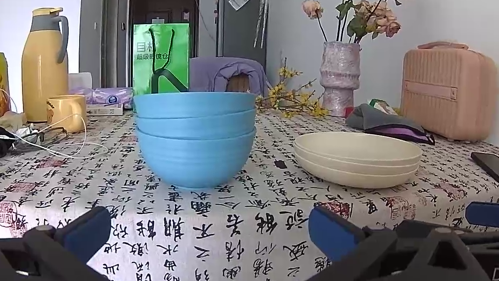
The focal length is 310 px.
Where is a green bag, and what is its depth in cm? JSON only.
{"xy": [162, 54], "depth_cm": 89.1}
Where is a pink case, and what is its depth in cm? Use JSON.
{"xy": [448, 84], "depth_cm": 59.8}
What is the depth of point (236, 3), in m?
3.260
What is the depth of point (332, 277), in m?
0.065
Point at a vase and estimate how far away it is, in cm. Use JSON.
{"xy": [340, 68], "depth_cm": 88.4}
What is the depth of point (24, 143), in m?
0.503
